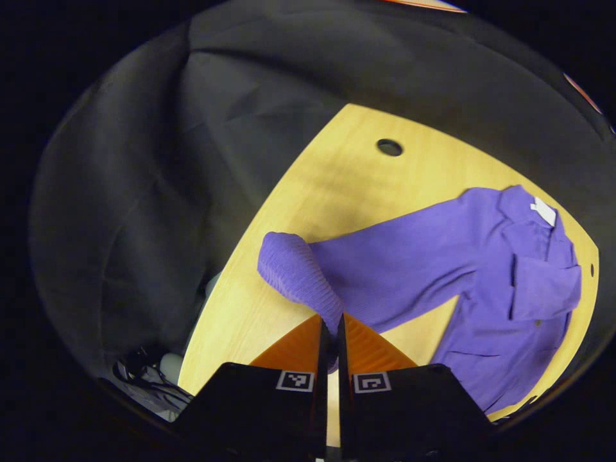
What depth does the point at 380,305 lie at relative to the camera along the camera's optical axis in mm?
216

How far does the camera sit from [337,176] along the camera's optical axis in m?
0.29

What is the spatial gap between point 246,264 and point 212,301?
73 mm

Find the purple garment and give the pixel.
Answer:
(501, 301)

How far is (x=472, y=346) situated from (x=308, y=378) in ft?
0.84

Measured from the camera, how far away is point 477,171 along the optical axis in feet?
0.93

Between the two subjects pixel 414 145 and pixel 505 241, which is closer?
pixel 505 241

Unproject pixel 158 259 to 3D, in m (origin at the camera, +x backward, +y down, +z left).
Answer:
(-0.538, 0.100, 0.494)

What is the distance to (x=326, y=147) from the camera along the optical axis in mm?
312

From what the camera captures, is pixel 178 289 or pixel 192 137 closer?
pixel 192 137

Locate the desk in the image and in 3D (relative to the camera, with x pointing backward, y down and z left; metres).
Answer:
(333, 186), at (-0.283, -0.072, -0.036)

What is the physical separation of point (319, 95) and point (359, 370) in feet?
1.89

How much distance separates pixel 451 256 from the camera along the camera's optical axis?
227mm

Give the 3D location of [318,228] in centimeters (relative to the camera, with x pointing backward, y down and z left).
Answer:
(-25.9, -0.3, -1.3)

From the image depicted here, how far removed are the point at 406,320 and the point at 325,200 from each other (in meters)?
0.20

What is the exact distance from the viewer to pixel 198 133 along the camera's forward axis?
496mm

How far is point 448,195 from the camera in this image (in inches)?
10.53

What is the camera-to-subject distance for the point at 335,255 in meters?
0.24

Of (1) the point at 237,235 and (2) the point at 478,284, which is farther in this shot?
(1) the point at 237,235
